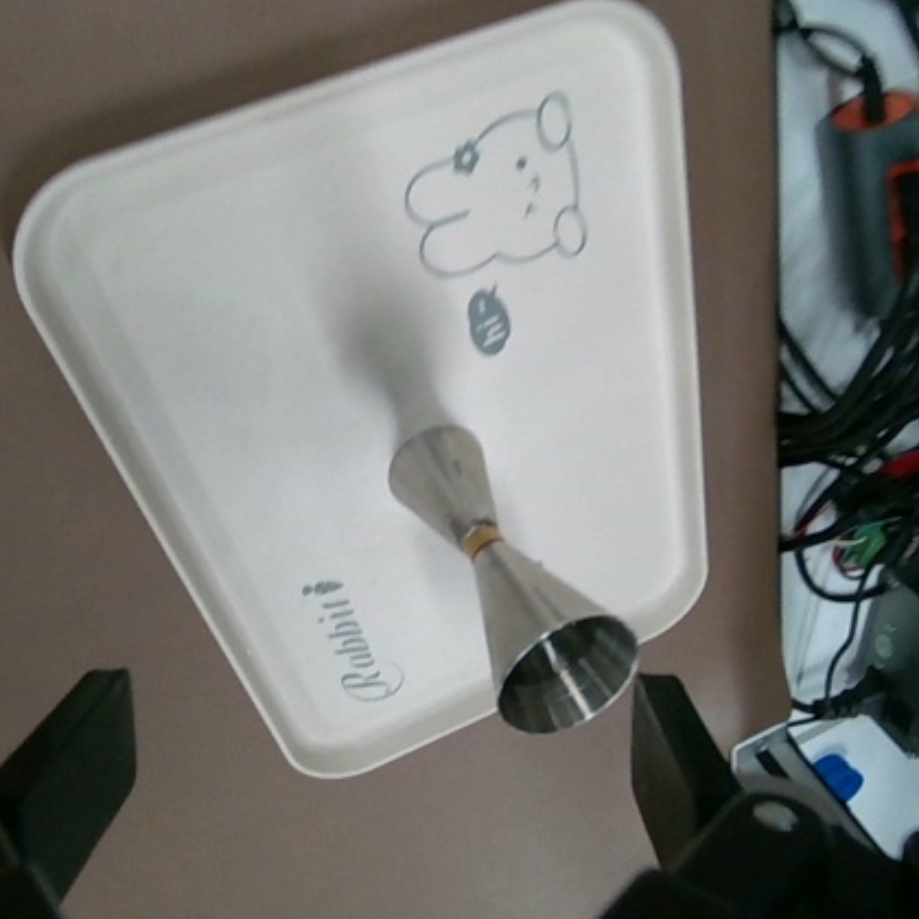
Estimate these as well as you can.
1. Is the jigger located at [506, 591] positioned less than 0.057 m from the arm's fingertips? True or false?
False.
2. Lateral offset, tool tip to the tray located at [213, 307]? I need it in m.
0.063 m to the left, more or less.
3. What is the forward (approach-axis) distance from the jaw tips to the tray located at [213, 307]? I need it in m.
Around 0.122 m forward.
